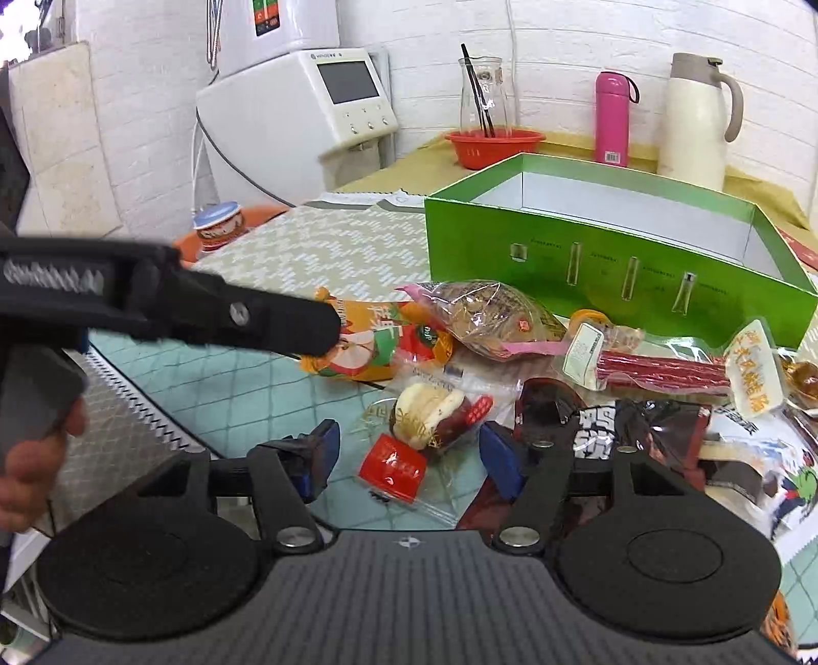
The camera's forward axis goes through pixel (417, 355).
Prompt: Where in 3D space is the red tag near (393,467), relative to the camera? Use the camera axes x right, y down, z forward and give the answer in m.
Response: (-0.007, 0.053, 0.145)

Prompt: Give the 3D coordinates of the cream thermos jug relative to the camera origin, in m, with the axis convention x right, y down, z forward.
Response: (0.458, -0.323, 0.419)

